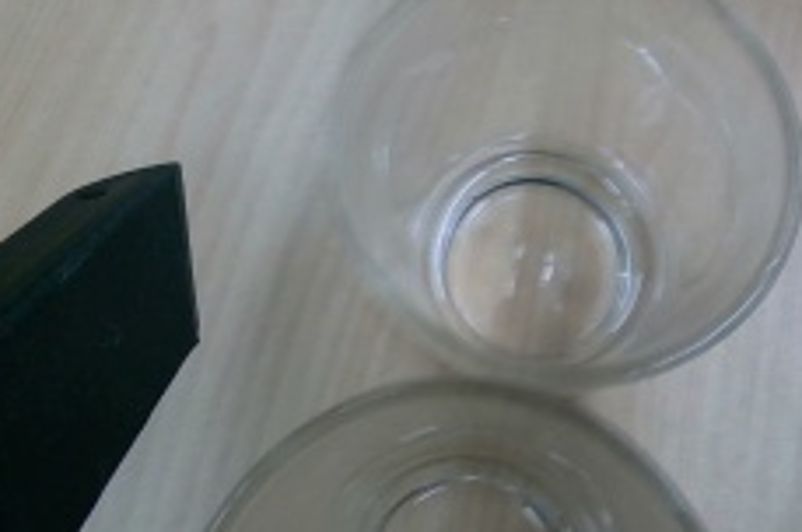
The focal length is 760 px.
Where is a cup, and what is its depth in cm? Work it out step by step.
Location: (569, 152)
Opposite edges: (334, 168), (800, 168)
Span in the image = 800 - 334 = 466 px
True span ≈ 12.6 cm
Depth = focal length * true span / span in the image = 760 * 12.6 / 466 = 20.5 cm
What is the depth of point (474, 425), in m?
0.18
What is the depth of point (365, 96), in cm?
21.4
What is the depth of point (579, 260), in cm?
19.5
